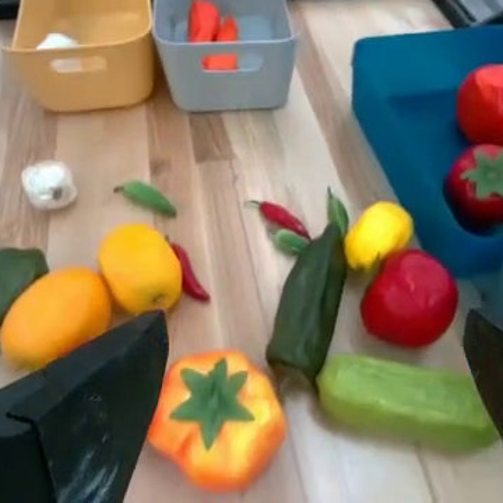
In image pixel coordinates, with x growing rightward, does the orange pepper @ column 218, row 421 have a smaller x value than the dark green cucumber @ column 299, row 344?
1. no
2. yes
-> 2
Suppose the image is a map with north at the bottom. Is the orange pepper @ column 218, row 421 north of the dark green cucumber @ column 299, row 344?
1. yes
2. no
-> 1
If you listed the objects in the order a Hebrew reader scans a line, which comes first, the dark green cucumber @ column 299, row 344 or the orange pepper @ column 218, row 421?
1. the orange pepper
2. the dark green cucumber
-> 2
